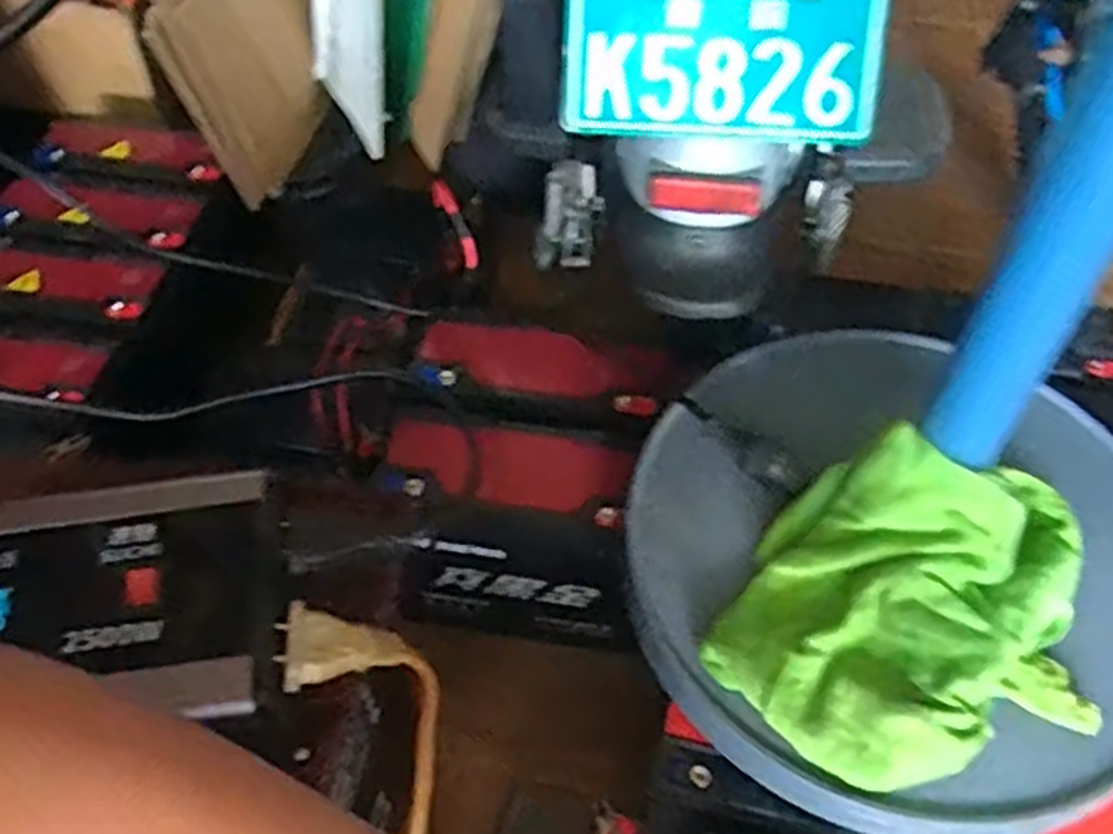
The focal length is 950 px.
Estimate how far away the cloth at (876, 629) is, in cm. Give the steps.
Edge pixels: (712, 624), (1073, 622)
True span ≈ 17.1 cm
Span in the image = √((1073 − 712)² + (624 − 622)²) = 361 px
Distance from the camera = focal length × true span ÷ span in the image = 950 × 17.1 ÷ 361 = 45.0 cm
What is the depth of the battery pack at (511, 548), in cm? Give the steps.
Edge pixels: (387, 465), (633, 465)
True span ≈ 16.8 cm
Span in the image = 633 − 387 = 246 px
Distance from the camera = focal length × true span ÷ span in the image = 950 × 16.8 ÷ 246 = 64.9 cm
